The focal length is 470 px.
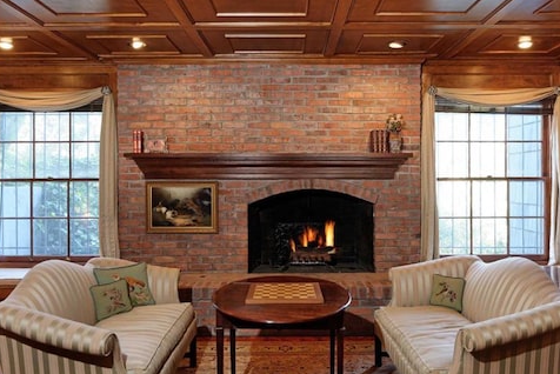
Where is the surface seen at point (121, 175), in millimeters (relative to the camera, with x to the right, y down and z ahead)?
(-1705, -121, 5074)

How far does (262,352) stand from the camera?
13.2ft

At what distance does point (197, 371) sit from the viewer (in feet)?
12.0

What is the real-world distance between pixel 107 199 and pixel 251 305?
2.74 meters

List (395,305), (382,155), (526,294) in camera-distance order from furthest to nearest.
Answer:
1. (382,155)
2. (395,305)
3. (526,294)

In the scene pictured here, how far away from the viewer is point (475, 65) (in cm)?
507

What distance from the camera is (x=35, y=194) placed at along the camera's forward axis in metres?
5.28

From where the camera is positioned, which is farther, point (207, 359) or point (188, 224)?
point (188, 224)

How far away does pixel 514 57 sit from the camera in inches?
194

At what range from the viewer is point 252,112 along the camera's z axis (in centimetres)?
500

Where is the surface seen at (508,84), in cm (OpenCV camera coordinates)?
(252, -113, 510)

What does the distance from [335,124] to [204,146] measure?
143 cm

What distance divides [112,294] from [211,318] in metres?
1.33

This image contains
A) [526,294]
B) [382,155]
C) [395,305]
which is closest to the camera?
[526,294]

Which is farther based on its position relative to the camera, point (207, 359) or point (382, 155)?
point (382, 155)

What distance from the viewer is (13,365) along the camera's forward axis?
2439mm

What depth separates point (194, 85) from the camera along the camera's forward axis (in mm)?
5005

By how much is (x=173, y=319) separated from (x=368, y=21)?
275cm

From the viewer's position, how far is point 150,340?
2830mm

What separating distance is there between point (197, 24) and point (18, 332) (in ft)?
8.70

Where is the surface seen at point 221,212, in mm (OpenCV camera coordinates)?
(-626, 272, 5052)

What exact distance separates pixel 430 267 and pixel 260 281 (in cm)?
134

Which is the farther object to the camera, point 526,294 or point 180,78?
point 180,78
